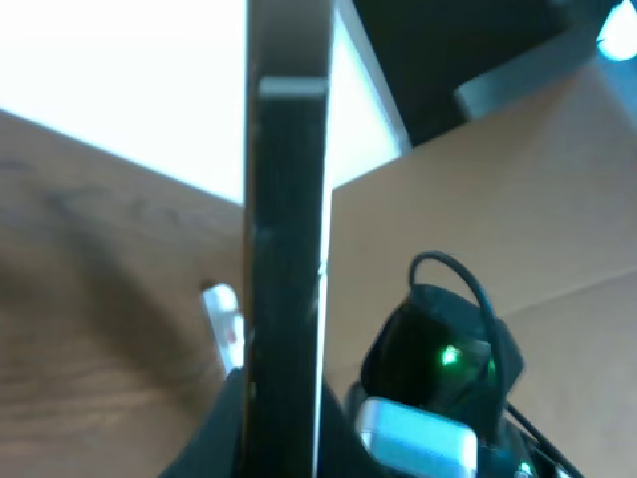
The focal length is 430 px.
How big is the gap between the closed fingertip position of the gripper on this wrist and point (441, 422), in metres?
0.092

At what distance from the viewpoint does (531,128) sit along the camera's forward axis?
3.008 ft

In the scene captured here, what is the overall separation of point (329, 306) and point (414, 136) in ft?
1.448

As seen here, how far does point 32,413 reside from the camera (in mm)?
347

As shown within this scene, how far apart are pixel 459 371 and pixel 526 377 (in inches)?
30.42

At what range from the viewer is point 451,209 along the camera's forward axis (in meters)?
0.965

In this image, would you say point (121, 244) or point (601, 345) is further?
point (601, 345)

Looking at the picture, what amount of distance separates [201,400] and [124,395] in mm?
140

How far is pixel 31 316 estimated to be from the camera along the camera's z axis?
380 millimetres

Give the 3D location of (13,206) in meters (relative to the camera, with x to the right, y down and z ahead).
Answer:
(-0.309, -0.033, 0.408)

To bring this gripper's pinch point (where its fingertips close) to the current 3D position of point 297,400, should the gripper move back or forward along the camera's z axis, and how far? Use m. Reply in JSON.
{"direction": "back", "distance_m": 0.034}

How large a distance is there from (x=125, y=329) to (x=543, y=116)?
0.876m

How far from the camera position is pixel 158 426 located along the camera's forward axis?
0.477m

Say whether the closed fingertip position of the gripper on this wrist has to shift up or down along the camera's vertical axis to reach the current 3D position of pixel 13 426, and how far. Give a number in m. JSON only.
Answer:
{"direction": "down", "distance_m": 0.120}

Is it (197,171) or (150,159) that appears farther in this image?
(197,171)

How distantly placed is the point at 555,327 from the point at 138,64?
862 millimetres

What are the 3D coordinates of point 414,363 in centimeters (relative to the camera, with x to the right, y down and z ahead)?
(5.0, 6.6, 23.3)

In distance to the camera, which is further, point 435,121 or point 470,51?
point 435,121

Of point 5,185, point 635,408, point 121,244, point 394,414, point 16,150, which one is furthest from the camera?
point 635,408

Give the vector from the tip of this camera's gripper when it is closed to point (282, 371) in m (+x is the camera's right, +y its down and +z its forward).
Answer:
(0.005, -0.016, -0.036)

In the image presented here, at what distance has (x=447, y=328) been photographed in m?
0.230

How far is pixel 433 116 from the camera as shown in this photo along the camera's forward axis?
988 millimetres

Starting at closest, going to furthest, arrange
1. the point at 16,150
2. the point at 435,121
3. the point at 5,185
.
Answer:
the point at 5,185
the point at 16,150
the point at 435,121

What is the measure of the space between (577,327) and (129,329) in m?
0.811

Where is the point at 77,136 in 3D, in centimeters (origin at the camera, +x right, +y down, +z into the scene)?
(-31.6, -13.5, 53.6)

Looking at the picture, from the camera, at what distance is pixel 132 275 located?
0.535 m

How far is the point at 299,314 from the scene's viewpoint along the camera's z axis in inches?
2.25
